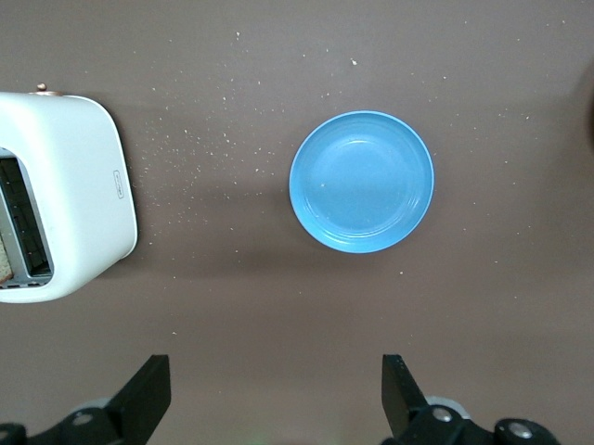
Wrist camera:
Swiping the white toaster toward the gripper: right or left, from the camera's view?
=> Right
Swiping the white toaster toward the gripper: left or right, from the camera's view?
=> Right
